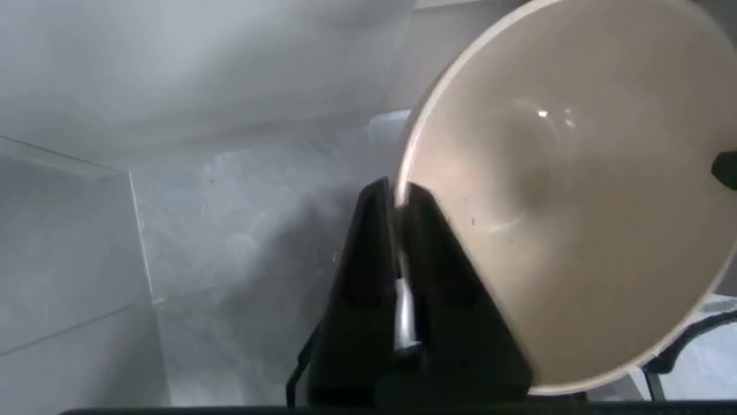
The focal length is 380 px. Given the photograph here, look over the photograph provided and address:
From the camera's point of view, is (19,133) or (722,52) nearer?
(722,52)

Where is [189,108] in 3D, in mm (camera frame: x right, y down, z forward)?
(-188, -110, 394)

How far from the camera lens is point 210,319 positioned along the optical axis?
68.1cm

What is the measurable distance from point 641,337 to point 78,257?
1.963 ft

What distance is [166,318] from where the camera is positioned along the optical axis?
0.67 metres

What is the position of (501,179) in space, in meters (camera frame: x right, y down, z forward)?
(0.060, -0.015, 0.167)

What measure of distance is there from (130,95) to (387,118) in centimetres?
49.6

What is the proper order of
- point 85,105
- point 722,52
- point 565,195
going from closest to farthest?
1. point 722,52
2. point 565,195
3. point 85,105

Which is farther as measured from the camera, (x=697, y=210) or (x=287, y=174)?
(x=287, y=174)

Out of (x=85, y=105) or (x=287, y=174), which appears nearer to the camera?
(x=85, y=105)

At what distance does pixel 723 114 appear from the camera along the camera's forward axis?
13.1 cm

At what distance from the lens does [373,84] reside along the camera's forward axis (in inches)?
17.41

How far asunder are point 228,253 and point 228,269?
29mm

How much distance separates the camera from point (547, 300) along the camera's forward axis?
168 millimetres

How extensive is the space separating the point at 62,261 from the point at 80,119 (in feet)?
0.68

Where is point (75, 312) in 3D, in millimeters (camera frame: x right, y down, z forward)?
(-364, 124, 464)

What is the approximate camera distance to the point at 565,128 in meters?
0.16

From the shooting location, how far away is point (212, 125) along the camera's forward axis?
0.46 metres

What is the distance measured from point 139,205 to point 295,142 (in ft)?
0.98

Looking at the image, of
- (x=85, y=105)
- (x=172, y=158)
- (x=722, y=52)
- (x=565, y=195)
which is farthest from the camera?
(x=172, y=158)

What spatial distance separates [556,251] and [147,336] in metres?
0.67

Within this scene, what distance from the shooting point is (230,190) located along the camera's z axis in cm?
69.0

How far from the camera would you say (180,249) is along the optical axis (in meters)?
0.67
